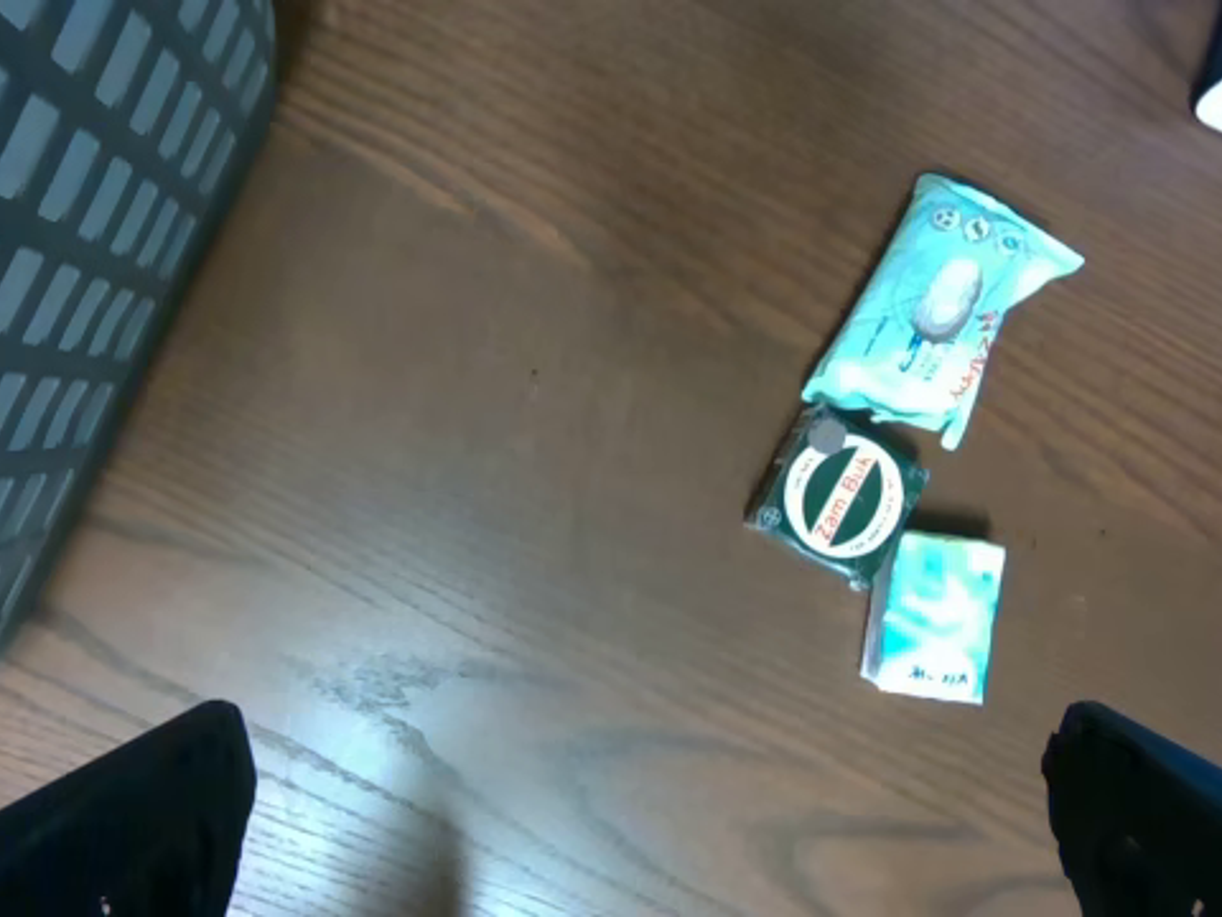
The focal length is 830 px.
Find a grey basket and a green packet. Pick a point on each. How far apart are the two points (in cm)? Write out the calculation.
Grey basket: at (44, 126), depth ≈ 21.3 cm
Green packet: at (843, 485), depth ≈ 37.8 cm
Gap across the image ≈ 26.6 cm
Depth gap = 37.8 - 21.3 = 16.5 cm
Distance = √(gap across the image² + depth gap²) = √(26.6² + 16.5²) = 31.3 cm
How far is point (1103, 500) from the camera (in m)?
0.419
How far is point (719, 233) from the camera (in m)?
0.398
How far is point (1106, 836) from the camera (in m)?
0.082
